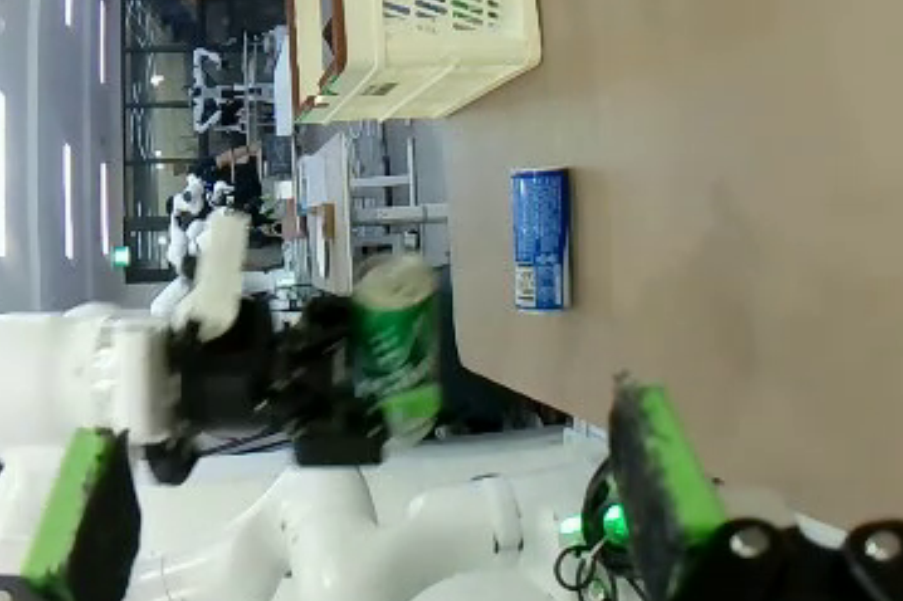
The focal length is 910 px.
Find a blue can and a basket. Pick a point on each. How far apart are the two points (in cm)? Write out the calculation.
Blue can: at (542, 192), depth ≈ 81.2 cm
Basket: at (413, 6), depth ≈ 84.8 cm
Offset in the image plane ≈ 20.9 cm
Depth offset = 84.8 − 81.2 = 3.6 cm
Distance = √(offset in the image plane² + depth offset²) = √(20.9² + 3.6²) = 21.2 cm
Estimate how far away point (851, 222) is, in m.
0.446
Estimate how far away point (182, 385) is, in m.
0.548
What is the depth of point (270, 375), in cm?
57.0
